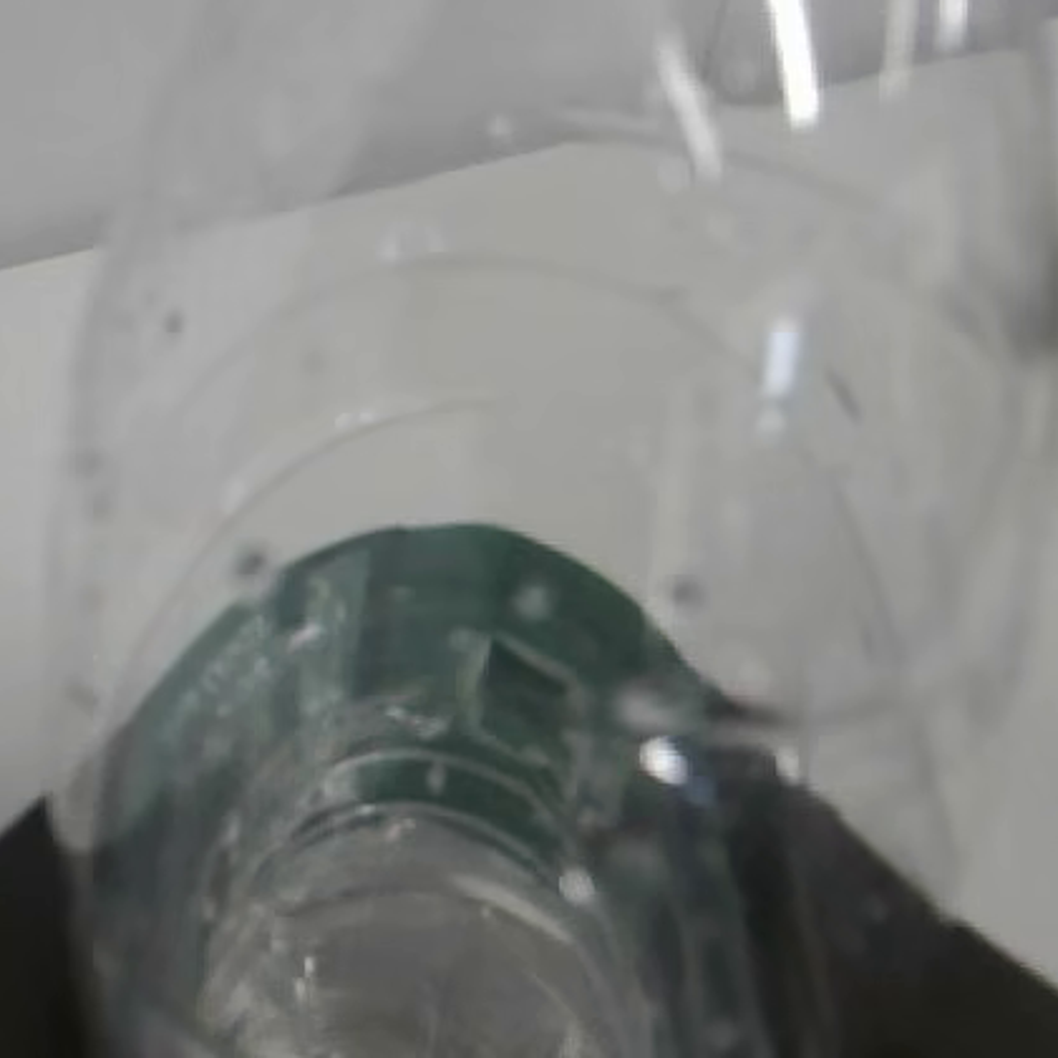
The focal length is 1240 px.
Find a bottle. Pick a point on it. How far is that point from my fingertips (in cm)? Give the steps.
Where the fingertips would meet: at (438, 736), depth: about 12.0 cm
Bottle: at (563, 447), depth: about 27.7 cm
Ahead = object depth - fingertip depth = 27.7 - 12.0 = 15.7 cm
Right of the fingertips: about 3.1 cm
Down from the fingertips: about -2.4 cm
Distance = sqrt(ahead^2 + right^2 + down^2) = sqrt(15.7^2 + 3.1^2 + (-2.4)^2) = 16.2 cm
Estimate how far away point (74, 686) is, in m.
0.196
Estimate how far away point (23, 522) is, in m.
0.225
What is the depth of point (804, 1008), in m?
0.075
